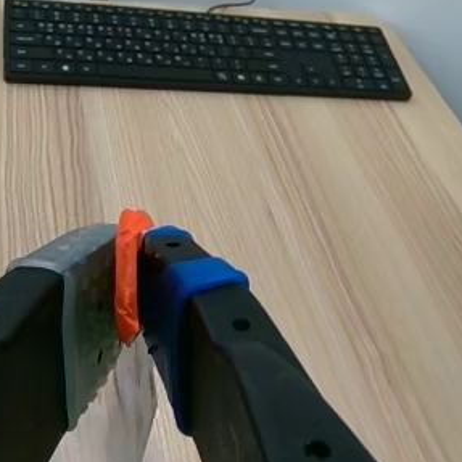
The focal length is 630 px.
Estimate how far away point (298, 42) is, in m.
0.67
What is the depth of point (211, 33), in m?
0.65
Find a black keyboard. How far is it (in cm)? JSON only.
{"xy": [60, 44], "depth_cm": 59.3}
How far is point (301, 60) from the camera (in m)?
0.65
